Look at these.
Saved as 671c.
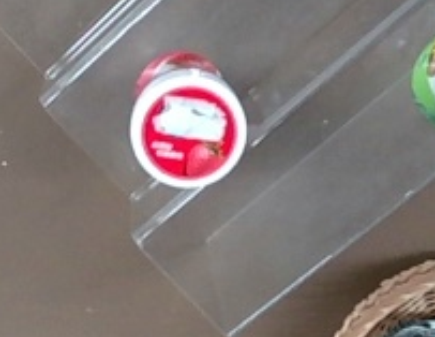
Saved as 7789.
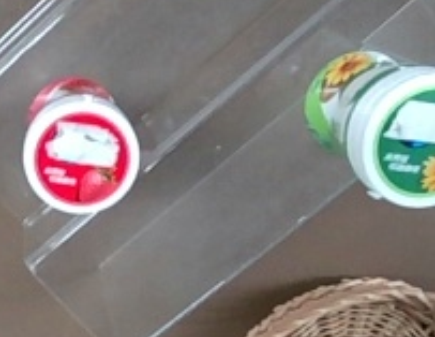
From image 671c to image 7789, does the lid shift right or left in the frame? left
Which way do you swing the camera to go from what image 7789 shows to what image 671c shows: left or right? left
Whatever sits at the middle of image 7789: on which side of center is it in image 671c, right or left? right
